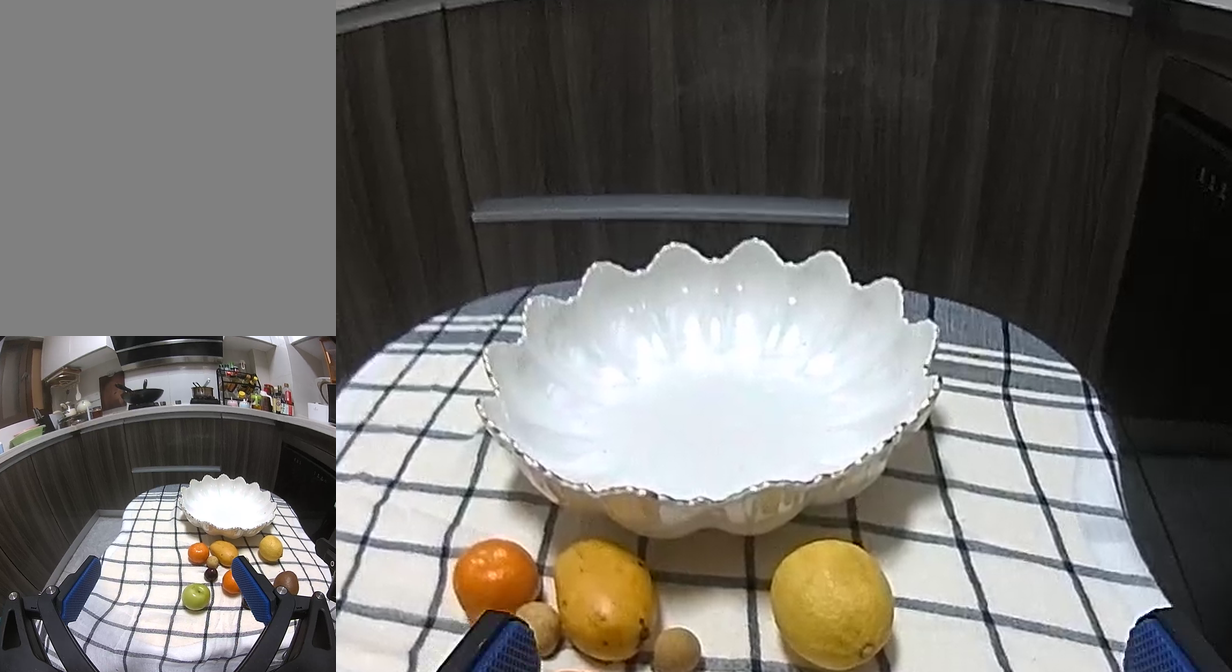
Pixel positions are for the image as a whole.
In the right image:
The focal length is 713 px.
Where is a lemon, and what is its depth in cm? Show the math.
Position in the image: (832, 602)
Edge pixels: (777, 625), (890, 588)
Size in the image = √((890 − 777)² + (625 − 588)²) = 119 px
Real size ≈ 5.3 cm
Distance = focal length × real size ÷ size in the image = 713 × 5.3 ÷ 119 = 31.8 cm
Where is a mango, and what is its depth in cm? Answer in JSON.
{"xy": [605, 599], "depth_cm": 30.6}
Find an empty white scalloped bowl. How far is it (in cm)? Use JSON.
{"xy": [704, 386], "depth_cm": 49.4}
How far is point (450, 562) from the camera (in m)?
0.35
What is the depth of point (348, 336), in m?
1.11
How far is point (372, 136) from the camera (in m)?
0.89
